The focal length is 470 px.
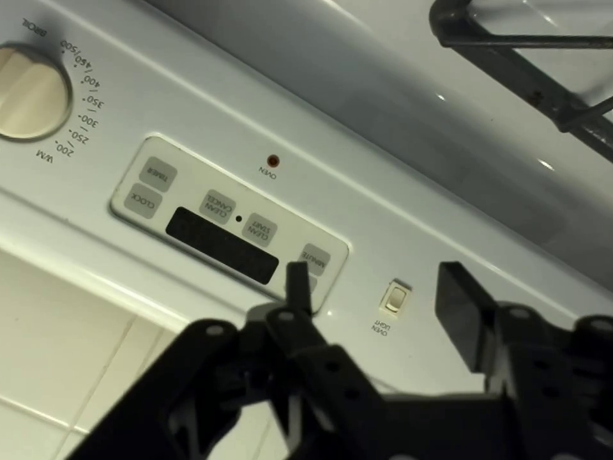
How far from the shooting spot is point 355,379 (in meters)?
0.093

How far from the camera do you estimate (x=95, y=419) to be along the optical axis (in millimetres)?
332

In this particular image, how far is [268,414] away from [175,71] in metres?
0.266

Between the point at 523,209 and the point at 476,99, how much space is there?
119 millimetres

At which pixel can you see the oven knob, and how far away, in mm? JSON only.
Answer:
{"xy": [19, 91], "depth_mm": 242}

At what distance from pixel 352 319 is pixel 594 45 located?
222mm

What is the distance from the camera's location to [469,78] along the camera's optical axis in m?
0.369

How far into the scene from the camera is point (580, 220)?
1.431 feet

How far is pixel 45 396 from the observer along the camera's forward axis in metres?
0.325

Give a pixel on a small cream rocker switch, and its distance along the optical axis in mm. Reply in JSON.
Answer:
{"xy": [395, 299], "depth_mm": 312}

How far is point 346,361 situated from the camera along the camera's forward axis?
0.323 feet

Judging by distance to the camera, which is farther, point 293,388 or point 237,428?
point 237,428

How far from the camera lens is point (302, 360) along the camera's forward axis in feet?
0.323

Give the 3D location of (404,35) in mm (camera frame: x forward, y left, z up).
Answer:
(354, -73, 146)

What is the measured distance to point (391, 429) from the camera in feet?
0.253

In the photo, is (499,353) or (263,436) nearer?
(499,353)

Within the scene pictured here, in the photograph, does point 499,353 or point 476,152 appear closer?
point 499,353

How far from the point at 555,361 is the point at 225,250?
214 millimetres

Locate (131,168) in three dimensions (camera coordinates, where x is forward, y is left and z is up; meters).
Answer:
(0.272, 0.103, 0.036)
